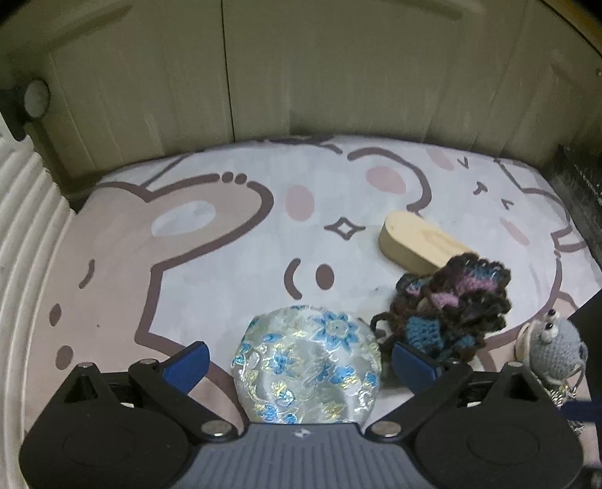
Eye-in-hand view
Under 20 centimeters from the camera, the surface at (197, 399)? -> yes
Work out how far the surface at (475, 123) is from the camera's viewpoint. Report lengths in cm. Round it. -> Approximately 34 centimeters.
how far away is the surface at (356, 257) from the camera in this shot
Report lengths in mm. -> Close to 236 millimeters.
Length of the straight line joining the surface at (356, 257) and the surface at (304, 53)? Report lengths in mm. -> Approximately 222 millimeters.
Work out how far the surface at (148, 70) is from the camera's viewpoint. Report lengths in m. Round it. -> 0.24 meters from the camera.
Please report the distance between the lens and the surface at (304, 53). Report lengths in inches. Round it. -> 10 inches or so.
